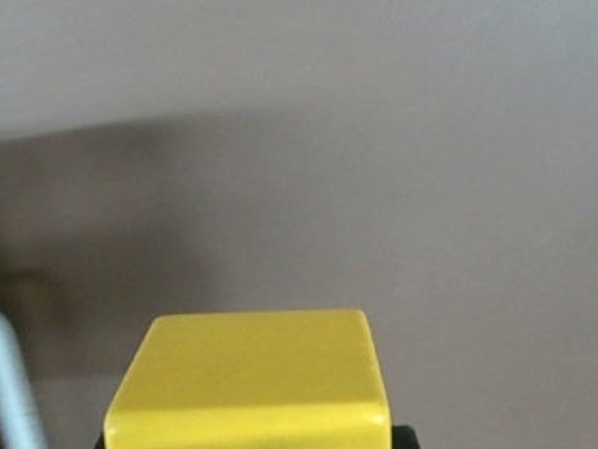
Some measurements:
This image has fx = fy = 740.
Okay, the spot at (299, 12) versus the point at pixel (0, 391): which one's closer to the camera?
the point at pixel (0, 391)
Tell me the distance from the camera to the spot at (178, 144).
18.4 in
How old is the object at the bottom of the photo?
Can't tell from the photo.
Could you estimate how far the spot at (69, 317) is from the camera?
19.9 in
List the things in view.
Yellow block-like object, grey surface, shadow, blurry pale object
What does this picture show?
A close view of a smooth yellow block-like object at the bottom edge, in front of a plain greyish surface with a soft shadow and a blurry pale object at the left.
